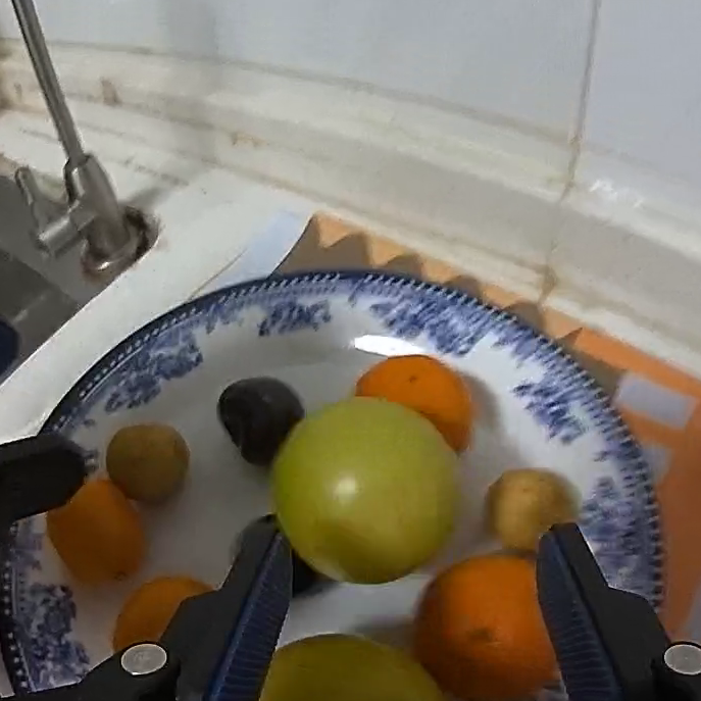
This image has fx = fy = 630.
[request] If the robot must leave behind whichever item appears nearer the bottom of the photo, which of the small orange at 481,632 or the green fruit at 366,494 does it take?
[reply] the green fruit
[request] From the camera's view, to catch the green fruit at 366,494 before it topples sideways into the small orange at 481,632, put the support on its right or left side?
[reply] right
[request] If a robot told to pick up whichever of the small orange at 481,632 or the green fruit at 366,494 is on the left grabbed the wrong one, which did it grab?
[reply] the small orange
